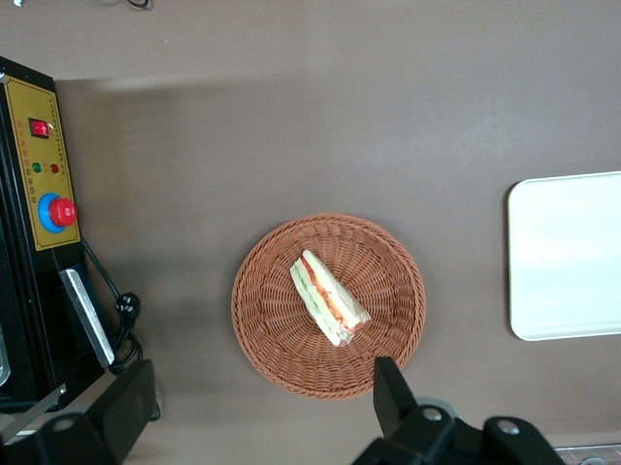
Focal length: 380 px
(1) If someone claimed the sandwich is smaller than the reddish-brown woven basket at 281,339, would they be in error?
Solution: no
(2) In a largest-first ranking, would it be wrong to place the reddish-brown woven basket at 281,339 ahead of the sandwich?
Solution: no
